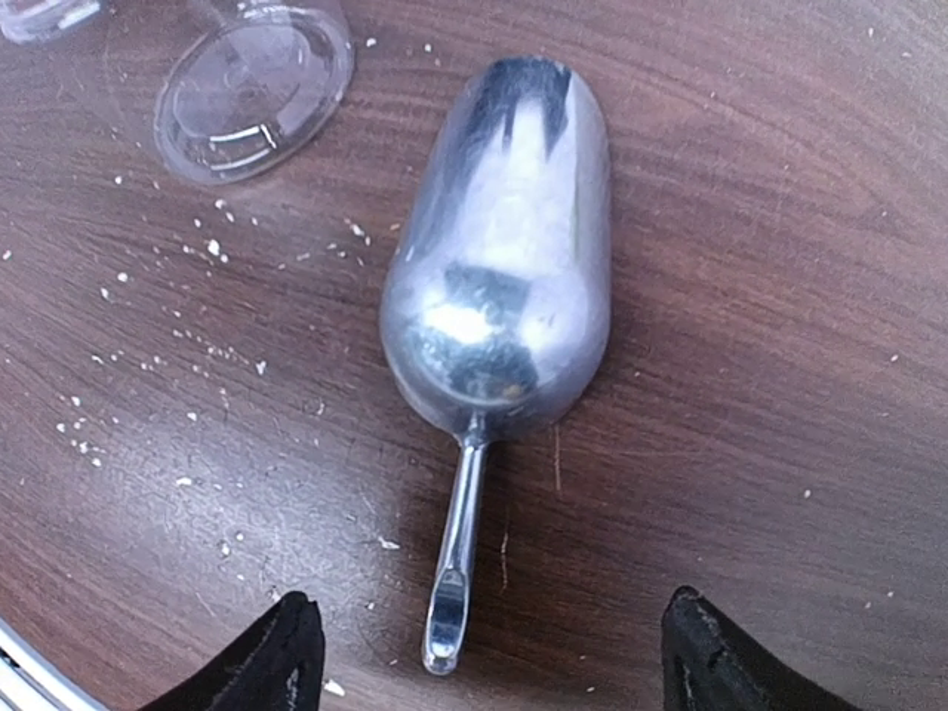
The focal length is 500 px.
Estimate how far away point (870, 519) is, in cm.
12.9
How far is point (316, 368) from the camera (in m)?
0.139
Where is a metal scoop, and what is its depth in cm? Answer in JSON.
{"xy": [495, 302], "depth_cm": 10.8}
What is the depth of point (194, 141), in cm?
15.1
